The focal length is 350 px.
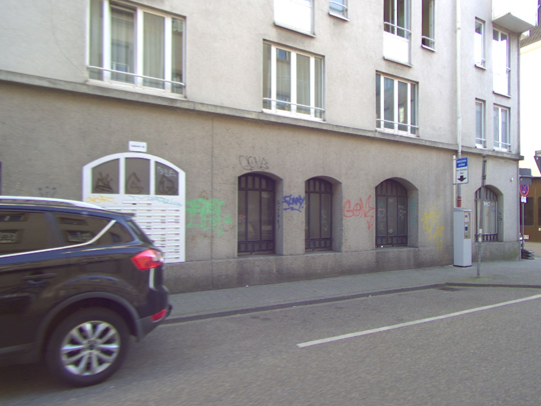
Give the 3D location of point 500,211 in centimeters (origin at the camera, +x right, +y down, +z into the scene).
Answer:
(814, 29, 1230)

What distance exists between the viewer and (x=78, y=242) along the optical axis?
3366mm

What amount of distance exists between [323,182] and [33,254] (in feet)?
22.9

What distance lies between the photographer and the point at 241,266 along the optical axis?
7400mm

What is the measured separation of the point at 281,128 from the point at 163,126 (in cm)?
262

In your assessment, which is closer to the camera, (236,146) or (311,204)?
(236,146)

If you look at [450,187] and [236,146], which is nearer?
[236,146]

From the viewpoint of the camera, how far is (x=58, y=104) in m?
5.92

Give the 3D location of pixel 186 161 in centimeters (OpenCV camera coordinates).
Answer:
(-164, -79, 695)

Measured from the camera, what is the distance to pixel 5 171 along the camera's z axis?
18.4 ft

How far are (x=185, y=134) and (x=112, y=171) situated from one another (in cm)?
150

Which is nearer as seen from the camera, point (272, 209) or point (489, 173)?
point (272, 209)

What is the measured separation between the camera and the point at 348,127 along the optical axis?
346 inches

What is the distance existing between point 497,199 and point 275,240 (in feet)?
29.7

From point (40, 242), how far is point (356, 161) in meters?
7.38

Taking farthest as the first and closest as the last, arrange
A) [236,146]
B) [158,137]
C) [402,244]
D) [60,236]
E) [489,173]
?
1. [489,173]
2. [402,244]
3. [236,146]
4. [158,137]
5. [60,236]

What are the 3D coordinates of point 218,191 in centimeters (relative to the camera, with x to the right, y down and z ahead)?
(-106, -23, 726)

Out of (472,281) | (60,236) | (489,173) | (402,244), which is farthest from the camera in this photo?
(489,173)

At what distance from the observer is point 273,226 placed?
8.23 meters

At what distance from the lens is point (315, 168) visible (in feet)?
27.8

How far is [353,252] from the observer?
29.3ft

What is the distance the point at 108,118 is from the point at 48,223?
3437 mm

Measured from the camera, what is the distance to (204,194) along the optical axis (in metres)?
7.13
